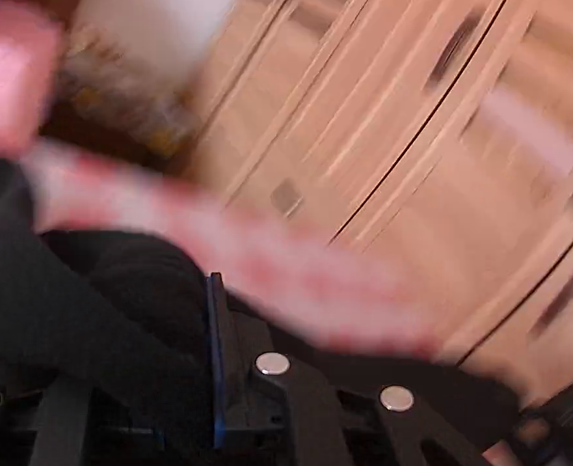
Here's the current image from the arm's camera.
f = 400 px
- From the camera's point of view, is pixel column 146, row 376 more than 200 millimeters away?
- no
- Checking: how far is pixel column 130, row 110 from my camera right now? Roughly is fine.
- 1392 millimeters
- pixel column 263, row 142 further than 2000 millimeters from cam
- no
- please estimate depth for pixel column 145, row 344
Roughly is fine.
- 82 millimeters
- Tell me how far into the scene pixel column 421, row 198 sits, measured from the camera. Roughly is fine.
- 825 millimeters
